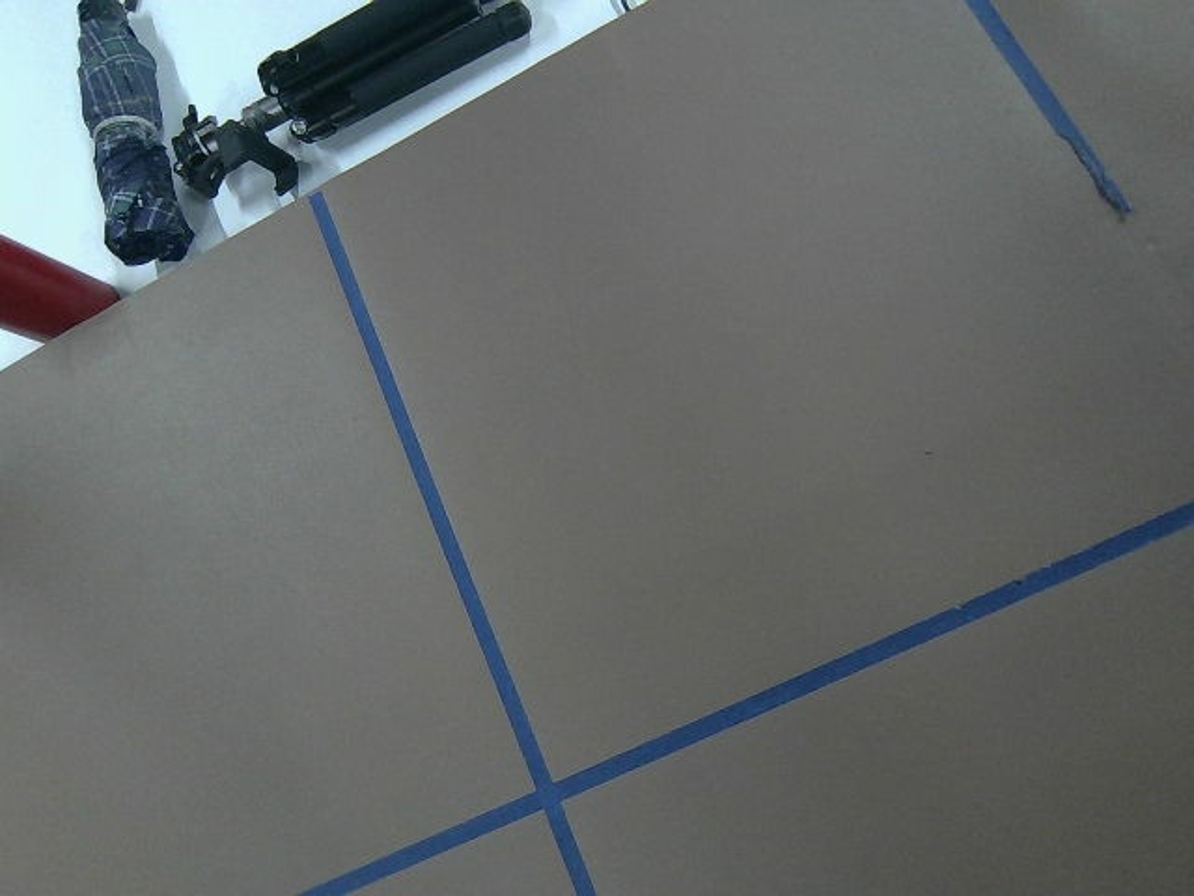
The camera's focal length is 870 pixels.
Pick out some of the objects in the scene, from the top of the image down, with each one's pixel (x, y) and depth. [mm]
1. black folded tripod: [383, 53], 625 mm
2. black plaid umbrella: [116, 71], 664 mm
3. red cylinder: [41, 297], 595 mm

